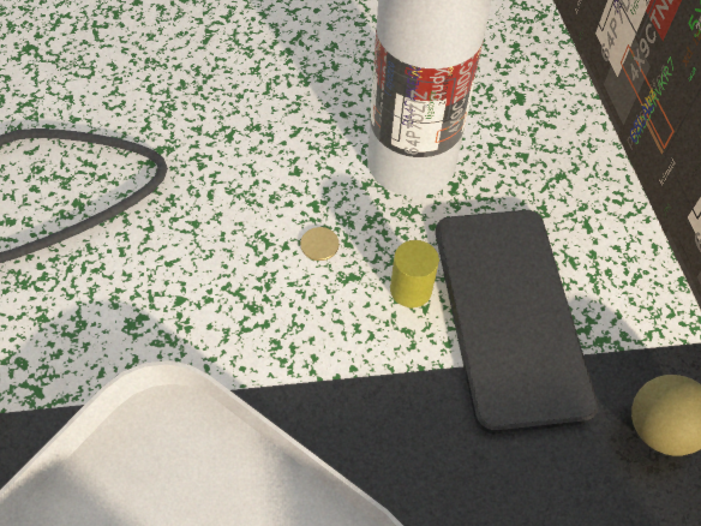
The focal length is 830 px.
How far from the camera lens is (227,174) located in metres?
0.550

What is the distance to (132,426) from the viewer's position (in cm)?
45.2

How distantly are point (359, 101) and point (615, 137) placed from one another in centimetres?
17.9

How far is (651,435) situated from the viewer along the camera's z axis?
1.424 ft

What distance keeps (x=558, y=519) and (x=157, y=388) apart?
0.230 metres

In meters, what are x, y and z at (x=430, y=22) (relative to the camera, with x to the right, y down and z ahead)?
(0.041, -0.123, 0.423)

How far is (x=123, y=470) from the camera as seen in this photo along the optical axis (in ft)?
1.441

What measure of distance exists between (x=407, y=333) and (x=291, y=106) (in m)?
0.193

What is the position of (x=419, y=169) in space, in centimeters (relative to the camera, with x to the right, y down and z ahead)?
(4.3, -5.9, 52.1)

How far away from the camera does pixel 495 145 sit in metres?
0.569

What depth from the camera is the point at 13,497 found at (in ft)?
1.367

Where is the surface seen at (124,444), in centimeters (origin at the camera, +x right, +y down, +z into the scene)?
(-12.3, 9.9, 44.7)

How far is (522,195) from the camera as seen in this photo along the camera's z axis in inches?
21.54

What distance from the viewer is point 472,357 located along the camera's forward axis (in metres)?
0.474

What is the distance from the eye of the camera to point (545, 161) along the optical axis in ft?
1.846

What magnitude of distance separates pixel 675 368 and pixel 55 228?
38.8 cm
